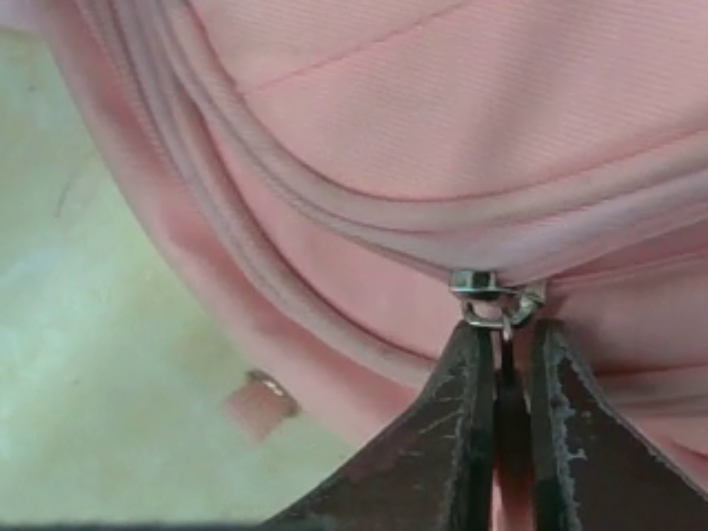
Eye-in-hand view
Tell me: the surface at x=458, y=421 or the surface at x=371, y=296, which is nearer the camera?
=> the surface at x=458, y=421
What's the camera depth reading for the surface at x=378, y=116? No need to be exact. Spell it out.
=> five inches
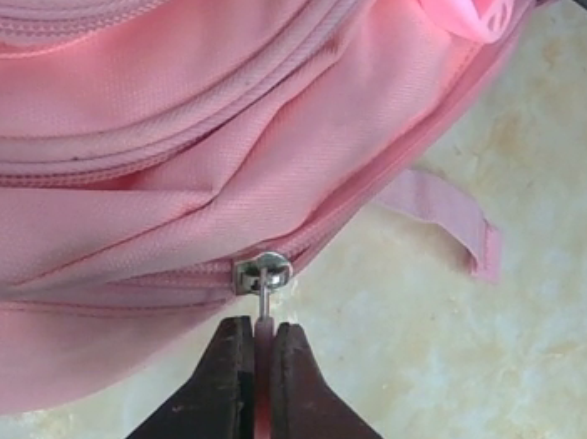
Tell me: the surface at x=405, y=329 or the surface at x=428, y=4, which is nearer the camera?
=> the surface at x=428, y=4
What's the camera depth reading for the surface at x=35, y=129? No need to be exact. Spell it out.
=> six inches
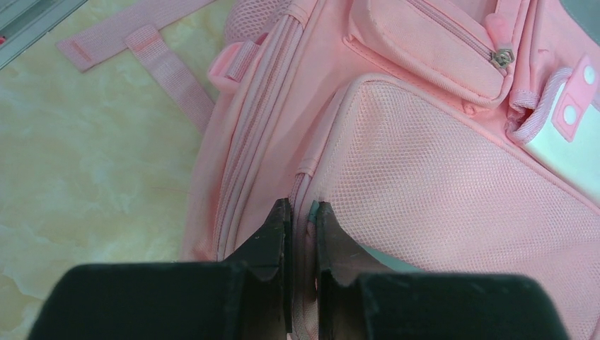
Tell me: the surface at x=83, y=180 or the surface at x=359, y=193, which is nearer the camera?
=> the surface at x=359, y=193
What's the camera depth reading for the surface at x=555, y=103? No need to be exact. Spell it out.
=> eight inches
